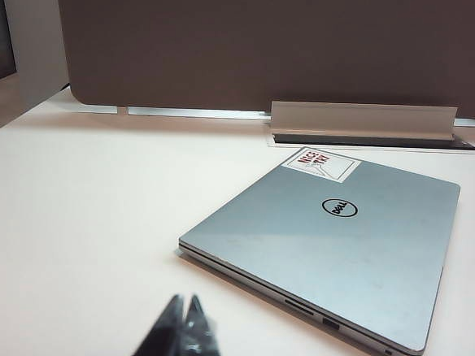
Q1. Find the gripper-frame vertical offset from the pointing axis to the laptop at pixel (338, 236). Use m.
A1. down: 0.179

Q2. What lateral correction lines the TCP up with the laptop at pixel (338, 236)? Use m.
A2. right: 0.131

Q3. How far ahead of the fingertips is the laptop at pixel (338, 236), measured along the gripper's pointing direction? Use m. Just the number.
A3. 0.241

